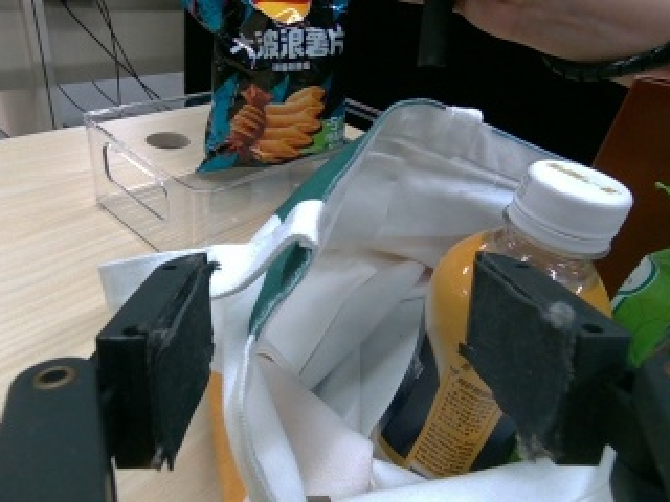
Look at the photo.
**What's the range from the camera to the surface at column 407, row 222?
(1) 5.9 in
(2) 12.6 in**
2

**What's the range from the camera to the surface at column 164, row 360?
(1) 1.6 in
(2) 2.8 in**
2

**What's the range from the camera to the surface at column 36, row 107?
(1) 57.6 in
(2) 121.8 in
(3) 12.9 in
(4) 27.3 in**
1

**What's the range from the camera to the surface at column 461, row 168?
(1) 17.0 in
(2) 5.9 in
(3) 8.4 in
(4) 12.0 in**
4

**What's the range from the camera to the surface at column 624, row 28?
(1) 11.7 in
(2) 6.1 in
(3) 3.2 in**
1

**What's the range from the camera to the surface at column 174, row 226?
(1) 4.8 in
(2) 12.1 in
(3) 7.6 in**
2

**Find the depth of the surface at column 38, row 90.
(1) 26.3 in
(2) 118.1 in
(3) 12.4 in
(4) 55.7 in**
4

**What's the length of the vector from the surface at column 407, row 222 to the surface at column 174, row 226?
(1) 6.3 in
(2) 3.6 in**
1

